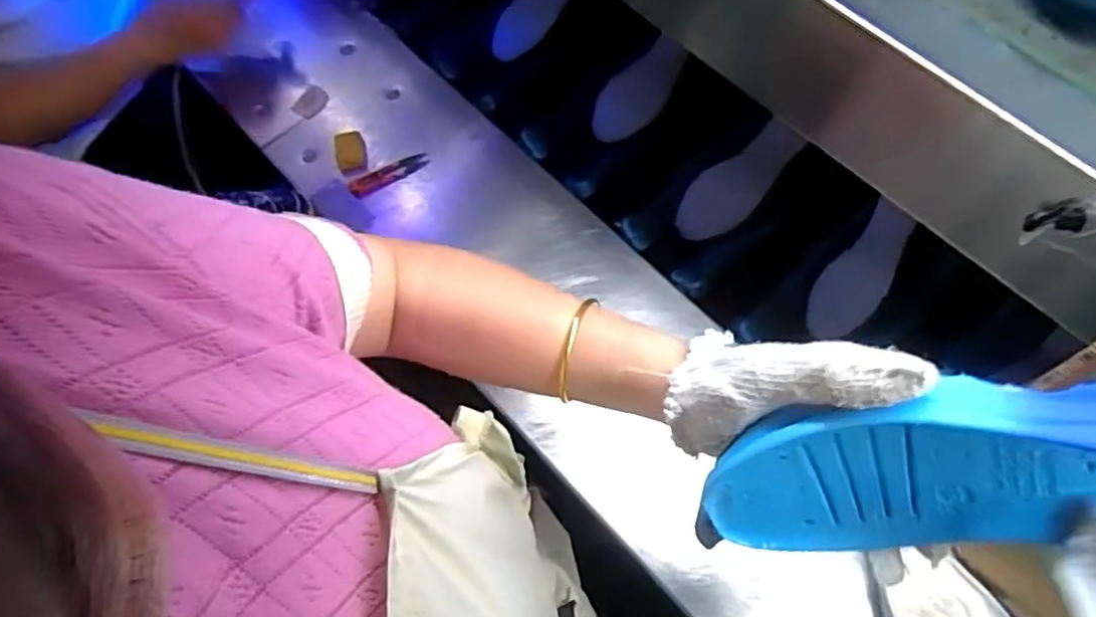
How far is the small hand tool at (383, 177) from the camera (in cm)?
84.8
